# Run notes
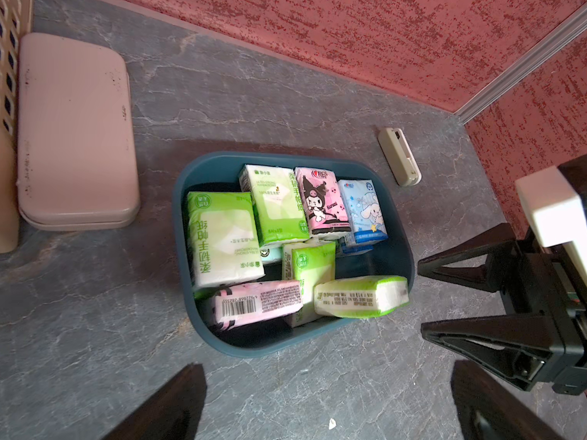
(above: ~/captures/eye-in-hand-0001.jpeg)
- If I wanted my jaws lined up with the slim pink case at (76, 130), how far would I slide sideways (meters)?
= 0.203 left
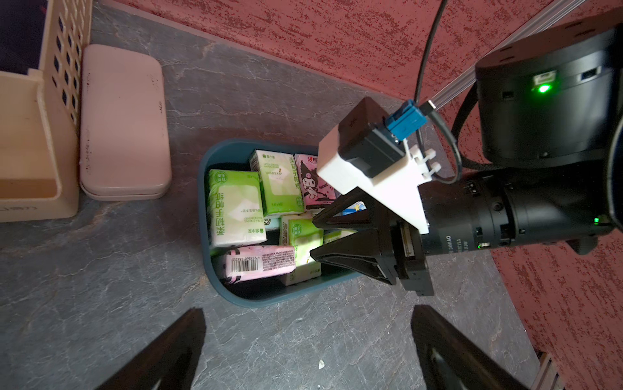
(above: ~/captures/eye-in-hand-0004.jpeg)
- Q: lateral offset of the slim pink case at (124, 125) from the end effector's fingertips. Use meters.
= 0.186 left
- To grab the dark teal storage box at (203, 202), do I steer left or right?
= left
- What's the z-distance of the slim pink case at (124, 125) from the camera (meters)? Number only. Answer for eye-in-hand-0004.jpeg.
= 0.221
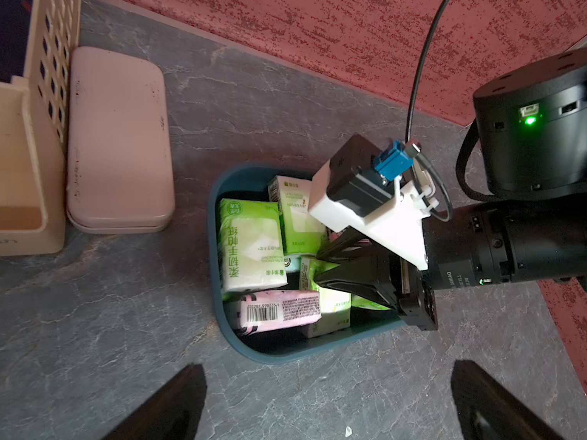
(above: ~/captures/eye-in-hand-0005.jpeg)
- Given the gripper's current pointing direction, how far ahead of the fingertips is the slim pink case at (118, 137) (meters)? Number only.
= 0.168
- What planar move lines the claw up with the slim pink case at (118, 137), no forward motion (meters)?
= 0.179 left and 0.052 up
